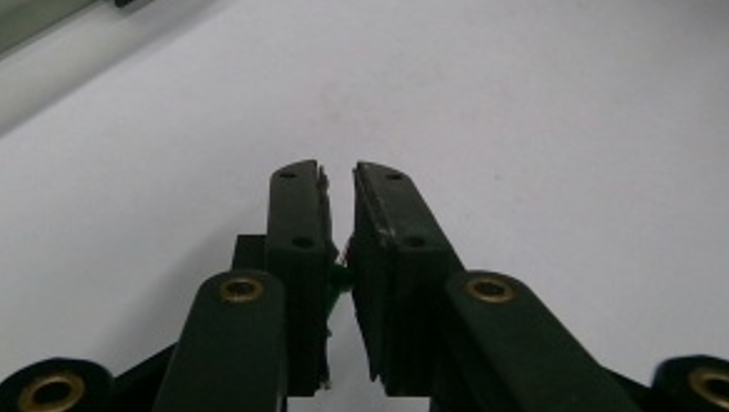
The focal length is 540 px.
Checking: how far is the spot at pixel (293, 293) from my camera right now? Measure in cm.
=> approx. 7.9 cm
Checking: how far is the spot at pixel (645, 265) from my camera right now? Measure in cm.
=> approx. 15.5 cm
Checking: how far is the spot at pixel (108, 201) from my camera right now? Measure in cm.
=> approx. 12.2 cm
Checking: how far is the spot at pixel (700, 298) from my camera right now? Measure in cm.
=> approx. 15.4 cm
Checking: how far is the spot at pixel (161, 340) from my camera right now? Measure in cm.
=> approx. 11.0 cm
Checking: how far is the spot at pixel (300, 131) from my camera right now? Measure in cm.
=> approx. 14.7 cm
